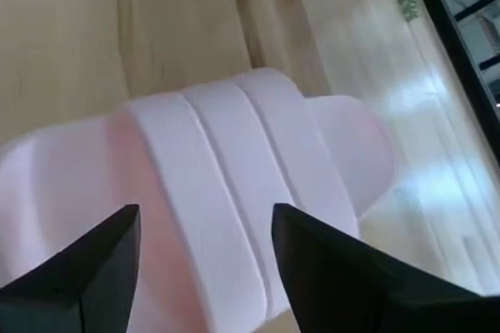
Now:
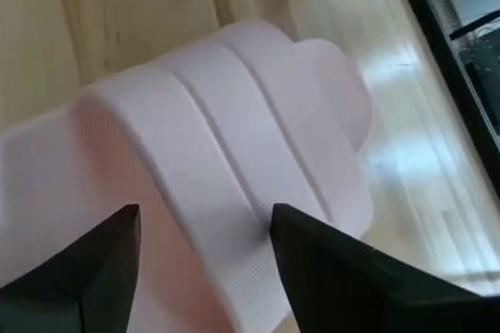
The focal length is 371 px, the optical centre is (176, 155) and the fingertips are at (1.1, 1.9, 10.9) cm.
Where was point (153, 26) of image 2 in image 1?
[191, 57]
